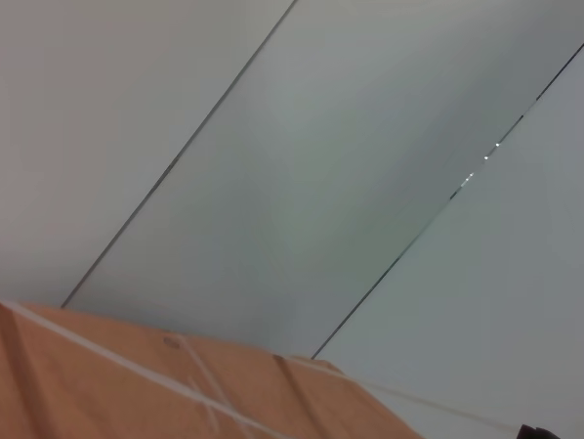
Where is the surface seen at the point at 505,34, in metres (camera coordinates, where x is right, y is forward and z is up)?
(0.261, 0.740, 0.227)

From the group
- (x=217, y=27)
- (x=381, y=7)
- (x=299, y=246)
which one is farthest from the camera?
(x=299, y=246)

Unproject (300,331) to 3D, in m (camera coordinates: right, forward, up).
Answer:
(0.012, 0.840, -0.159)

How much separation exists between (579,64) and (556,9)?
7.9cm

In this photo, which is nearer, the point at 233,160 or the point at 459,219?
the point at 233,160

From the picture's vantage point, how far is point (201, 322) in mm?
759

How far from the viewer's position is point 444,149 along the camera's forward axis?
786mm

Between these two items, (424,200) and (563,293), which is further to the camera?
(424,200)

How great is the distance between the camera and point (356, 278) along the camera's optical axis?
0.831 metres

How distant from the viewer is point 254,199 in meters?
0.704

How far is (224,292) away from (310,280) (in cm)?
12.2

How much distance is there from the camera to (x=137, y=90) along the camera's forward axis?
0.573m

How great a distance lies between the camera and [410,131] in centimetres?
75.1

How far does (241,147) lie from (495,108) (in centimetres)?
35.0

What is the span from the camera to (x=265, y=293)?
0.782 meters

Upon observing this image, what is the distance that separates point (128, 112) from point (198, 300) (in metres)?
0.264

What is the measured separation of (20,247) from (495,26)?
1.947 feet

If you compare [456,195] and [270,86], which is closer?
[270,86]

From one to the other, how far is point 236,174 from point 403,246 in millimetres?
283

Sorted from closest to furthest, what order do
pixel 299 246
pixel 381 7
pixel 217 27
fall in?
1. pixel 217 27
2. pixel 381 7
3. pixel 299 246

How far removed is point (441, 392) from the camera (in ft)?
2.506

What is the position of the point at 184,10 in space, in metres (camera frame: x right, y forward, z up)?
(-0.100, 0.555, 0.194)

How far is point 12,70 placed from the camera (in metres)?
0.512
